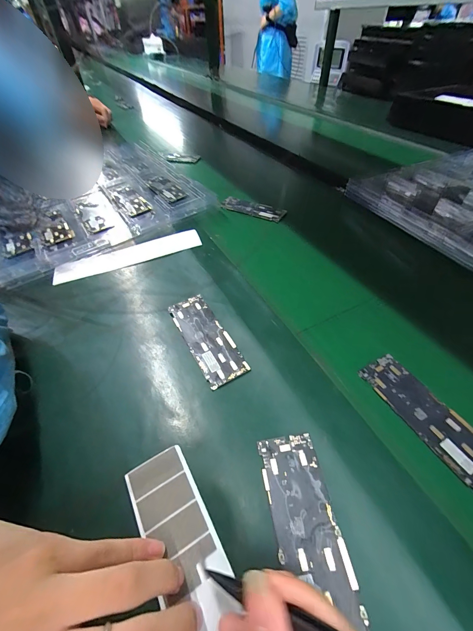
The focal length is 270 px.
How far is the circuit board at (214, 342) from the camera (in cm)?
30.5
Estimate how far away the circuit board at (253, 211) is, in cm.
51.0
